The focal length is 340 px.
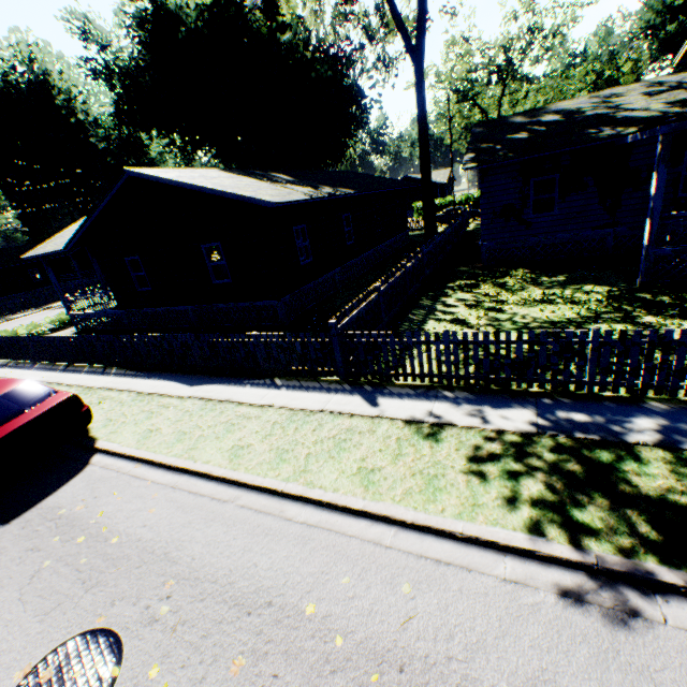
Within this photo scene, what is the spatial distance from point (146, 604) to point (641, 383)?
320 inches

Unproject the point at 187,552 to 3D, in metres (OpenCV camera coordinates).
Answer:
(-2.17, 2.90, 4.77)

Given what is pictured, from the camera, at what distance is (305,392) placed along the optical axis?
819 cm

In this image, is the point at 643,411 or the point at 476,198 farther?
the point at 476,198

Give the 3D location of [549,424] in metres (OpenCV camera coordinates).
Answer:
(3.40, 1.34, 5.68)

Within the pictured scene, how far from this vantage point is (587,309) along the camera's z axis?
392 inches

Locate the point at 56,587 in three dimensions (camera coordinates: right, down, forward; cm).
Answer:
(-386, 328, 461)

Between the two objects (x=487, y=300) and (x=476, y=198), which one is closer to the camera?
(x=487, y=300)

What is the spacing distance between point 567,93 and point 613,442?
86824 mm

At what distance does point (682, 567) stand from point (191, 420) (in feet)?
27.0

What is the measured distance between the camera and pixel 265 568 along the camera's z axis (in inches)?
171

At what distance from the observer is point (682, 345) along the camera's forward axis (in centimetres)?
546

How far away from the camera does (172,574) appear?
4.49m

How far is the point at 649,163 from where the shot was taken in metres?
13.2

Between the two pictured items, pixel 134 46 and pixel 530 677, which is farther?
pixel 134 46

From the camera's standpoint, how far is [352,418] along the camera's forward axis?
6844 millimetres

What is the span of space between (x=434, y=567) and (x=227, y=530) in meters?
2.92

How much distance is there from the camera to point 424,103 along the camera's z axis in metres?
21.8

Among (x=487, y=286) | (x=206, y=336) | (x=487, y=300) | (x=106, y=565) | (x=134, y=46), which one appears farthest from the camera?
(x=134, y=46)

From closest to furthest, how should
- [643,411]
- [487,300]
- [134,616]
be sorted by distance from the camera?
1. [134,616]
2. [643,411]
3. [487,300]

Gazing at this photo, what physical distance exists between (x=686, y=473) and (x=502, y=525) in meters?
2.51

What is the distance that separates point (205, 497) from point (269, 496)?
1147 mm

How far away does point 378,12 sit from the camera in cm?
2077
